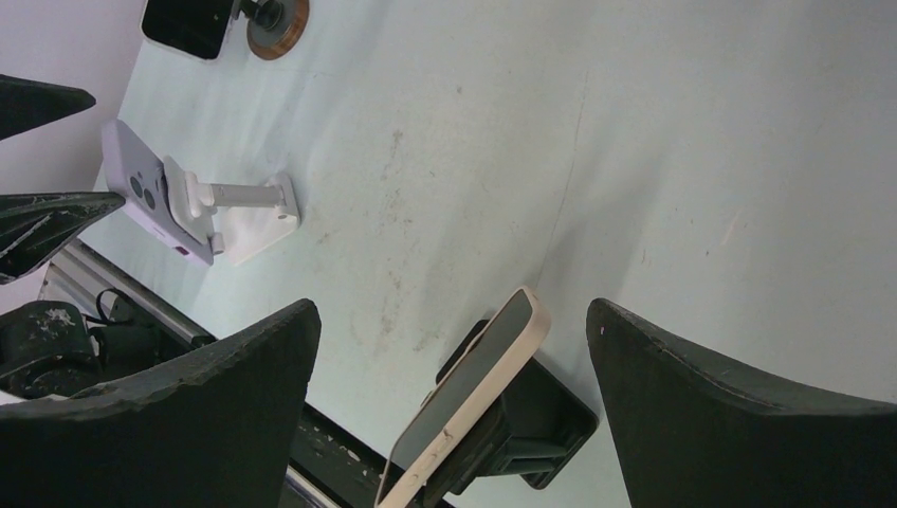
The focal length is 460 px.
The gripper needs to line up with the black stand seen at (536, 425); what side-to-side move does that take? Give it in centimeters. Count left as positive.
-5.8
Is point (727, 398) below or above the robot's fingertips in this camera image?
below
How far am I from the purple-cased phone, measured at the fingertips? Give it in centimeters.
30.7
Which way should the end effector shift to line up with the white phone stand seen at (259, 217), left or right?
left
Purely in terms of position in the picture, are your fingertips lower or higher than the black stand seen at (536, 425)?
higher
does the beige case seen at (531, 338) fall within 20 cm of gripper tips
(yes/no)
yes
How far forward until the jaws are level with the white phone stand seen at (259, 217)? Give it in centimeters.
25.1
